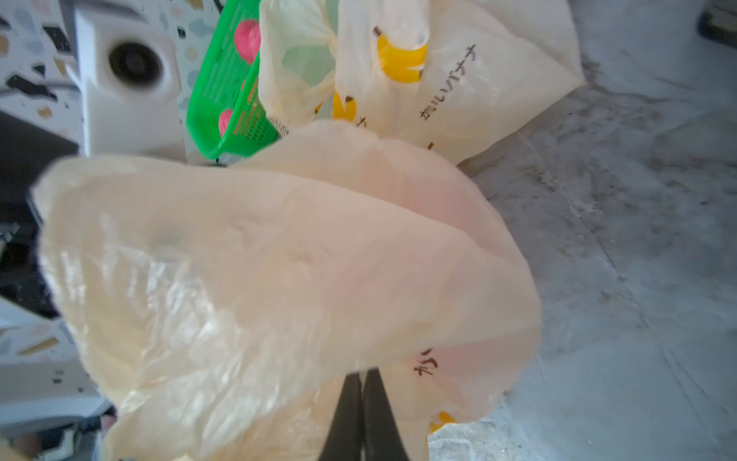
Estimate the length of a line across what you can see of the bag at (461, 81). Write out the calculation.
Physical span: about 33.4 cm
Opposite edges: (259, 81), (582, 81)
Span in pixels = 582 - 259 = 323 px
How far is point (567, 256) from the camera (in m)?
0.205
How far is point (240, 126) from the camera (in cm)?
43.7
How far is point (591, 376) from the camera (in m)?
0.185
